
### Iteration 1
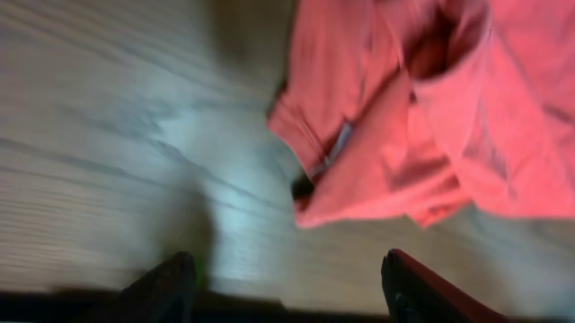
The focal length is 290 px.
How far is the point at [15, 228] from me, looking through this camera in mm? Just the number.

200

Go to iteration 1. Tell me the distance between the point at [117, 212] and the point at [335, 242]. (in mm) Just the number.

180

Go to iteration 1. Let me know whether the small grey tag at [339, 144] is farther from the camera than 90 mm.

Yep


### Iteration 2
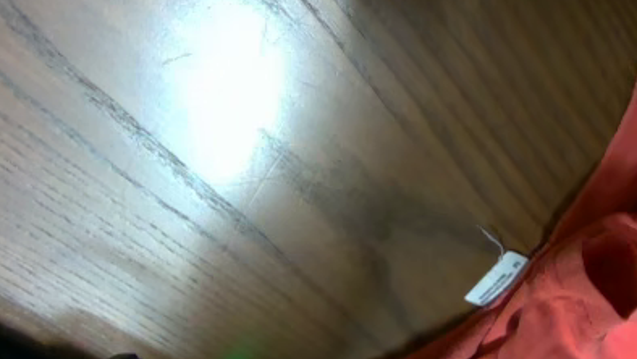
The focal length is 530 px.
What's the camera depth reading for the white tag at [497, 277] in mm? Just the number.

205

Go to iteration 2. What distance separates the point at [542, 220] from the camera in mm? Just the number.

186

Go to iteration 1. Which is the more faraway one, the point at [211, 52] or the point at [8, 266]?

point at [8, 266]

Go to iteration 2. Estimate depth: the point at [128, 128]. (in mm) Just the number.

187

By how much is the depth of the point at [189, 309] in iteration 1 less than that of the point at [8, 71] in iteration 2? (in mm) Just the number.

89

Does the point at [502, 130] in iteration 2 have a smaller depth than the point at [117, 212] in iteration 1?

Yep

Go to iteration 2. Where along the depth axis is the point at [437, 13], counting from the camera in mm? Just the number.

150

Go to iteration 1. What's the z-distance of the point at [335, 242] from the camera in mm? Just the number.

267

